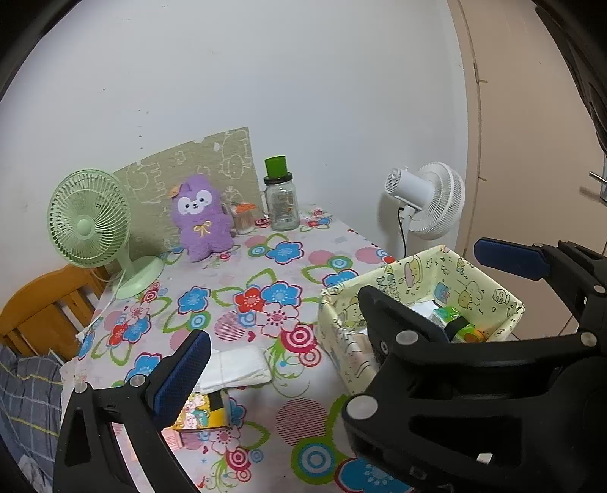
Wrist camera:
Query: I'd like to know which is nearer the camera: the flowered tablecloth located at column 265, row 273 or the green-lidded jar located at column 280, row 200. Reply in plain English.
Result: In the comparison between the flowered tablecloth located at column 265, row 273 and the green-lidded jar located at column 280, row 200, the closer to the camera is the flowered tablecloth.
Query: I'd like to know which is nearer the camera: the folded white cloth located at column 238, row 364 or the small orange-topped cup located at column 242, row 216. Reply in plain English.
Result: In the comparison between the folded white cloth located at column 238, row 364 and the small orange-topped cup located at column 242, row 216, the closer to the camera is the folded white cloth.
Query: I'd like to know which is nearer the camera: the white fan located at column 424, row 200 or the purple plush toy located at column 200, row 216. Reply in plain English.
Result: In the comparison between the white fan located at column 424, row 200 and the purple plush toy located at column 200, row 216, the closer to the camera is the purple plush toy.
